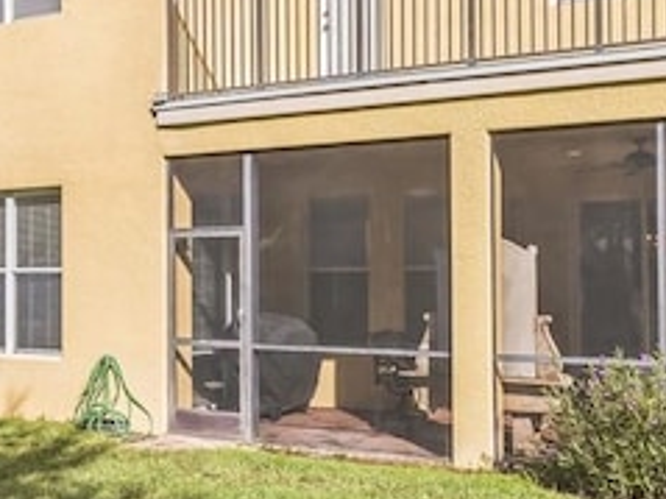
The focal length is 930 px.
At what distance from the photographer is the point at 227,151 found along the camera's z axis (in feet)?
33.5

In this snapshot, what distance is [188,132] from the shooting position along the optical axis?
34.1 ft

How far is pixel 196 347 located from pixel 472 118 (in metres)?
4.08

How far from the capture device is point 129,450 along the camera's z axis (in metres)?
9.55

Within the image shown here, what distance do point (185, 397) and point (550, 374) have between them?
166 inches

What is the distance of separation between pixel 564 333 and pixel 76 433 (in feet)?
18.6

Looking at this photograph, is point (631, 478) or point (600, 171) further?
point (600, 171)

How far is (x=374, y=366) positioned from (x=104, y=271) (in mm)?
3546

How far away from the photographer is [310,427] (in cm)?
1074

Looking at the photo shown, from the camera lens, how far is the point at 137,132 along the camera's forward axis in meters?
10.7

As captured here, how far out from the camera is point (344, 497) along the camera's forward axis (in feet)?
24.4

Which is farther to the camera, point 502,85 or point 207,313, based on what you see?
point 207,313

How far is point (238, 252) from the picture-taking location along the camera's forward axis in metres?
10.6

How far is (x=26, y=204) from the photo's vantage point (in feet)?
38.4

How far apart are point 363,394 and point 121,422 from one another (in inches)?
125

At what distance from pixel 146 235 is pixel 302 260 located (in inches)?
90.4

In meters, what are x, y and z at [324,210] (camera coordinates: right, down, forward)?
(-0.09, -0.50, 12.09)

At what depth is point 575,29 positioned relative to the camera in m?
10.3

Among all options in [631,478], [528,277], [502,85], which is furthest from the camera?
[528,277]

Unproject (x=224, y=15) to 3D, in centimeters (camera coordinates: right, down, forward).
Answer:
(-125, -272, 1093)

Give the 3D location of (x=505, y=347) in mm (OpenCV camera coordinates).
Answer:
(1819, 1023, 9683)

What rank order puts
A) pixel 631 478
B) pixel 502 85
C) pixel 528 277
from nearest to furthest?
pixel 631 478 < pixel 502 85 < pixel 528 277
